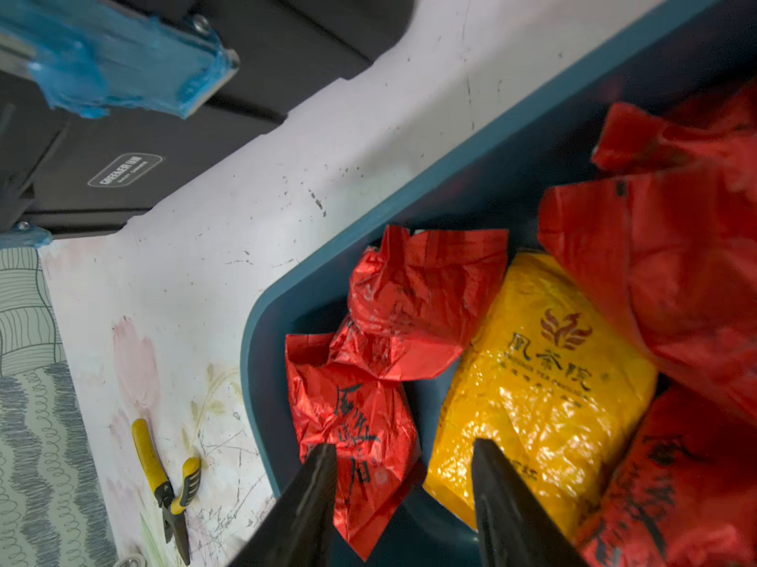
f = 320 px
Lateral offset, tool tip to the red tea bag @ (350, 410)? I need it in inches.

1.0 inches to the left

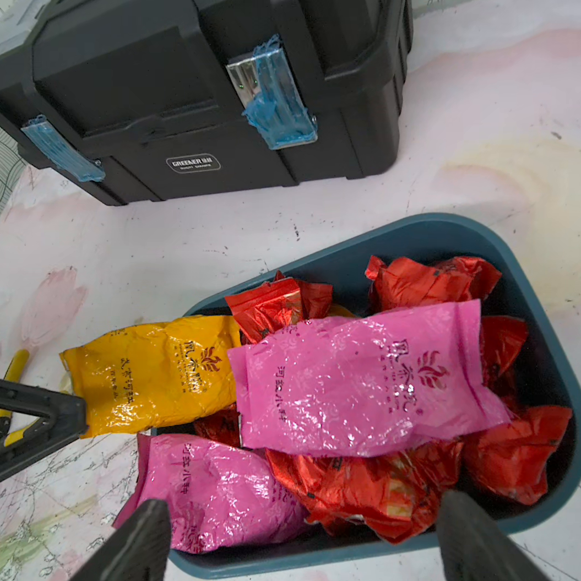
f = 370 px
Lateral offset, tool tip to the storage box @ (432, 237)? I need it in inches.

3.3 inches to the right

